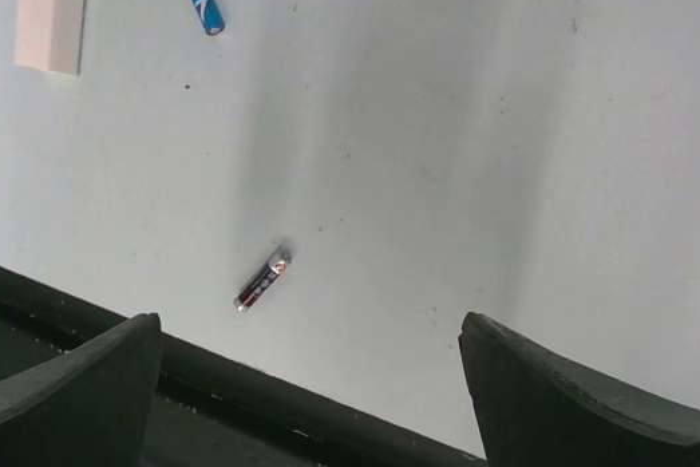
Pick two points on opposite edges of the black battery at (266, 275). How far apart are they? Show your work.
Physical span ≈ 4.6 cm
Edge pixels: (237, 309), (288, 251)
Span in pixels = √((288 - 237)² + (309 - 251)²) = 77 px
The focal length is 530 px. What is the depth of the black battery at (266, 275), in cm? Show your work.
Distance = focal length · physical span / span in pixels = 530 · 4.6 / 77 = 31.7 cm
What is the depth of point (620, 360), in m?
0.23
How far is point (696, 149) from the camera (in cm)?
21.1
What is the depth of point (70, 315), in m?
0.37
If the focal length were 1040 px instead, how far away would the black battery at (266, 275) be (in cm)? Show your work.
Distance = focal length · physical span / span in pixels = 1040 · 4.6 / 77 = 62.1 cm
